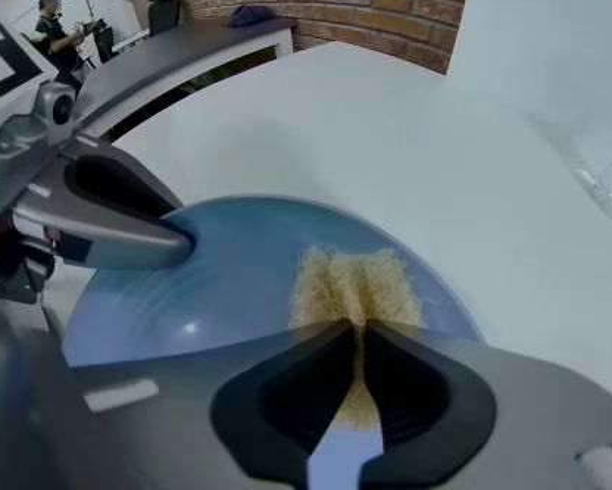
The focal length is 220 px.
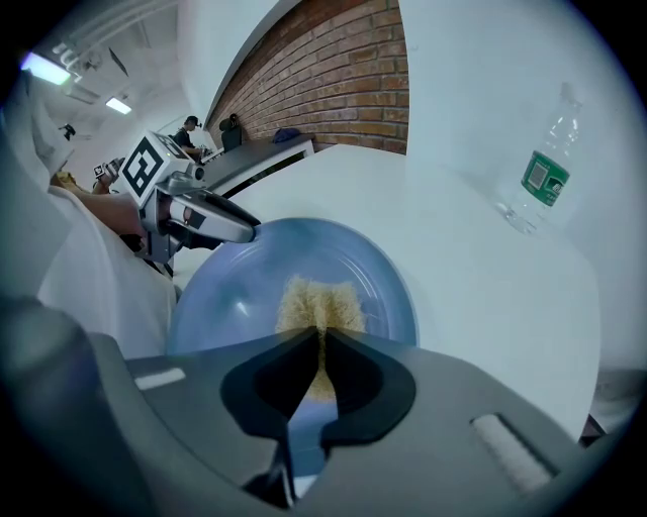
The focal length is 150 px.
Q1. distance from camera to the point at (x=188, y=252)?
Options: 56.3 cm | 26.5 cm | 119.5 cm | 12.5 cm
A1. 26.5 cm

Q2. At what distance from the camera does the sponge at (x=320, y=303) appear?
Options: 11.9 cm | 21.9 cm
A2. 11.9 cm

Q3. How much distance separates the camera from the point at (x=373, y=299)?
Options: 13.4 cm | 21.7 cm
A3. 13.4 cm

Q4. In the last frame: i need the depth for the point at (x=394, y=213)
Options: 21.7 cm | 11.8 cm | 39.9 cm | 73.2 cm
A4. 21.7 cm

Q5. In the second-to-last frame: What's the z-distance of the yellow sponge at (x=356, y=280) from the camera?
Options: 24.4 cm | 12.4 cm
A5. 12.4 cm

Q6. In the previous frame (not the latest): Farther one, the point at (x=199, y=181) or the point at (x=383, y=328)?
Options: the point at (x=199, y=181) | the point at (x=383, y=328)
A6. the point at (x=199, y=181)

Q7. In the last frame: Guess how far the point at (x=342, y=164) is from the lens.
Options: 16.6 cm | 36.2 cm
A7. 36.2 cm

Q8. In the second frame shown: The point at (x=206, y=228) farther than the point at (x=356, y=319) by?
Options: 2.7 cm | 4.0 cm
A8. 4.0 cm

